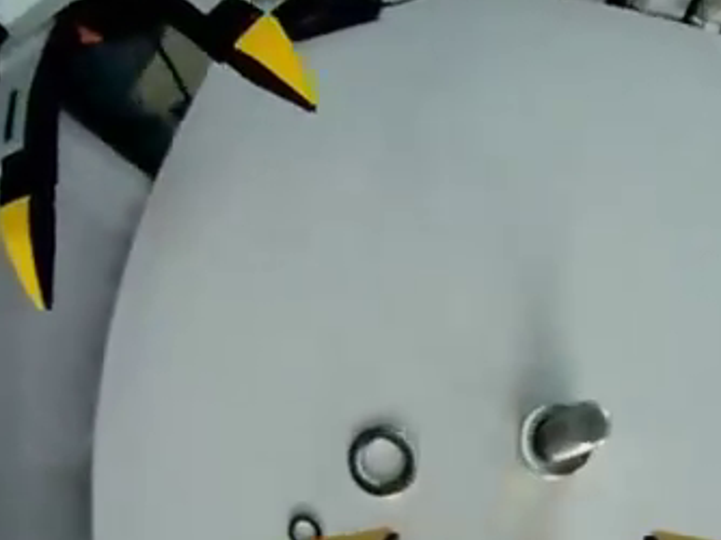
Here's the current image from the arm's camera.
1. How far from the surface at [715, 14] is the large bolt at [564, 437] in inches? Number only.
87.3
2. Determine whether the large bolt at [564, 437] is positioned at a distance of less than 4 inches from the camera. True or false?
false
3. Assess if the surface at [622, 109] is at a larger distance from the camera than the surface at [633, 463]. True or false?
true
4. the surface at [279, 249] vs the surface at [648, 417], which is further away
surface at [279, 249]
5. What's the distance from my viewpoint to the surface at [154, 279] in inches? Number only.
11.7
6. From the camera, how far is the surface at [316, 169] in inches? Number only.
12.4
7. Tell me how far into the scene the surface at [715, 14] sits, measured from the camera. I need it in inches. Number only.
53.2
